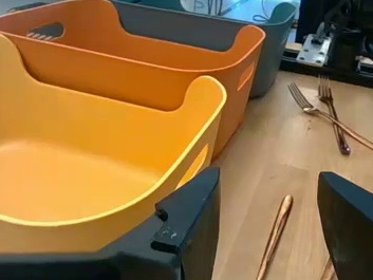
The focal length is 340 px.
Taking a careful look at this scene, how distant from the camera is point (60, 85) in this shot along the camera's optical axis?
1.209 feet

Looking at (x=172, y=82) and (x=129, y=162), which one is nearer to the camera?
(x=172, y=82)

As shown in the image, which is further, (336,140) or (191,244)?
(336,140)

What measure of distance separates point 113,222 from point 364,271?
117mm

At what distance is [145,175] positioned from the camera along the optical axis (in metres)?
0.357

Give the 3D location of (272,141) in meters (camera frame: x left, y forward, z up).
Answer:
(-0.106, 0.414, -0.003)

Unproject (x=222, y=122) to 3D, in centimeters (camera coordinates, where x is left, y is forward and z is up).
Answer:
(-3.8, 35.1, 1.7)

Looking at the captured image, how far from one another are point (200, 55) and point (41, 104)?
206 millimetres

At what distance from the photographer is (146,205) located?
0.173 metres

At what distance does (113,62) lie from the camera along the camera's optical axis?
0.325 meters

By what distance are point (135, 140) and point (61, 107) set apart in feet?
0.283

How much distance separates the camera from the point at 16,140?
0.401 m

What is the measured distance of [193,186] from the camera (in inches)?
3.61

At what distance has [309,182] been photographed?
352mm

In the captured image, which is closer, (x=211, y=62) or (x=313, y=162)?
(x=313, y=162)

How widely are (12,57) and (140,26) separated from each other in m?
0.188

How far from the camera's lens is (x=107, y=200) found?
0.332m
